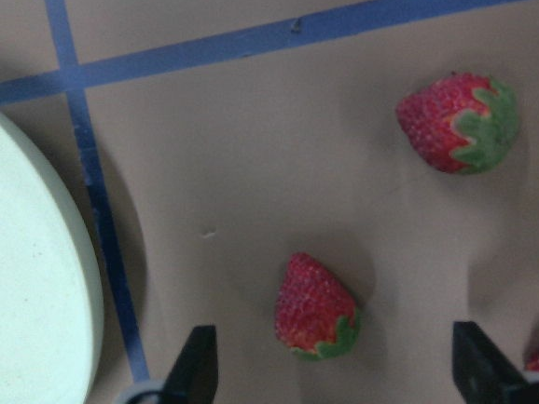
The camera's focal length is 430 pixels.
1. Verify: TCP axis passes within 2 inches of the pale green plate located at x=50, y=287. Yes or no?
No
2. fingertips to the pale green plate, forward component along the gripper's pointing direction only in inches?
1.5
